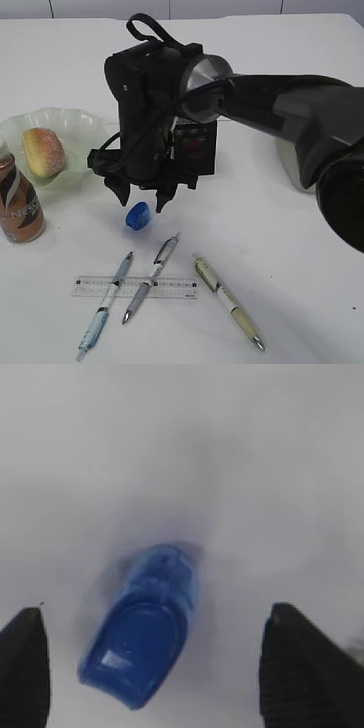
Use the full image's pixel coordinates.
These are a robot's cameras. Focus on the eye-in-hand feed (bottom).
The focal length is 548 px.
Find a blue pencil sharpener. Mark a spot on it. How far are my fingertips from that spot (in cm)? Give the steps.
Where the fingertips would meet: pixel (150, 622), depth ≈ 12.1 cm
Blue pencil sharpener: pixel (143, 624), depth ≈ 12.5 cm
Forward = object depth - fingertip depth = 12.5 - 12.1 = 0.4 cm
Right of the fingertips ≈ -0.2 cm
Down from the fingertips ≈ 0.1 cm
Total distance = √(forward² + right² + down²) = √(0.4² + (-0.2)² + 0.1²) = 0.5 cm
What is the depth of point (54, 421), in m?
0.153
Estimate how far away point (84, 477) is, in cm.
15.5
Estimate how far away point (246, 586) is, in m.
0.157
